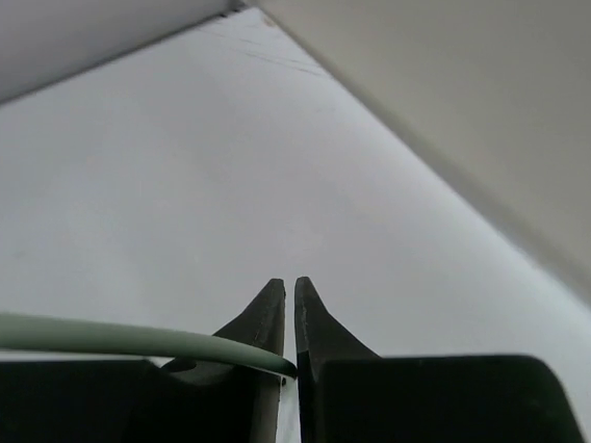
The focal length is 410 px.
> Where along the depth axis is the spot at (568, 276), counting from the camera (centimetres)? Use a full sentence.
The range from the camera to the spot at (568, 276) is 50.8 cm.
> So which is further, the spot at (241, 34) or the spot at (178, 157)? Use a full sentence.
Checking the spot at (241, 34) against the spot at (178, 157), the farther from the camera turns out to be the spot at (241, 34).
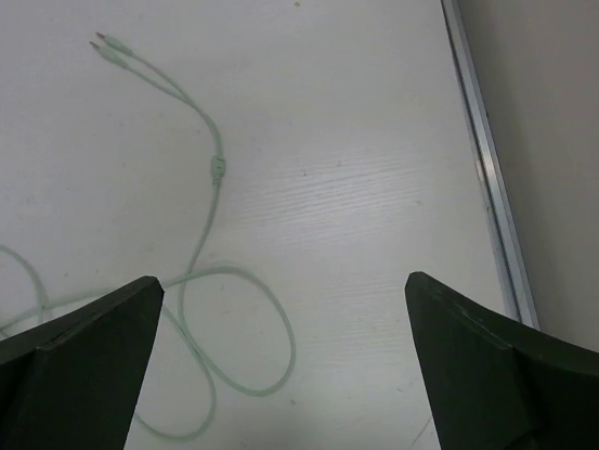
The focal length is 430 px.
> Where along the depth axis is the spot at (474, 351), counting from the camera (centimetres)? Use a full sentence.
The range from the camera to the spot at (474, 351) is 9.2 cm.
> So which is further, the spot at (56, 339) or the metal rail @ (485, 158)? Use a full sentence.
Checking the spot at (56, 339) against the metal rail @ (485, 158), the farther from the camera turns out to be the metal rail @ (485, 158).
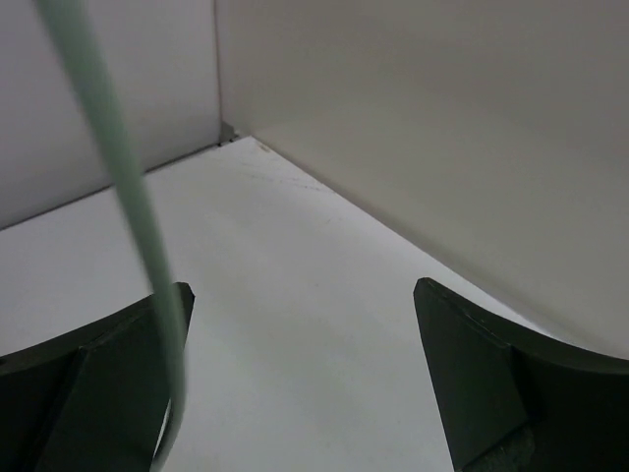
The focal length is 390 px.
> Where along the depth axis is the spot at (163, 51), counting from the camera (centimetres)? Use a full sentence.
The range from the camera to the spot at (163, 51) is 68.4 cm.
> So which is further, the spot at (446, 389) or the spot at (561, 295)? Use a full sentence.
Checking the spot at (446, 389) against the spot at (561, 295), the farther from the camera turns out to be the spot at (561, 295).
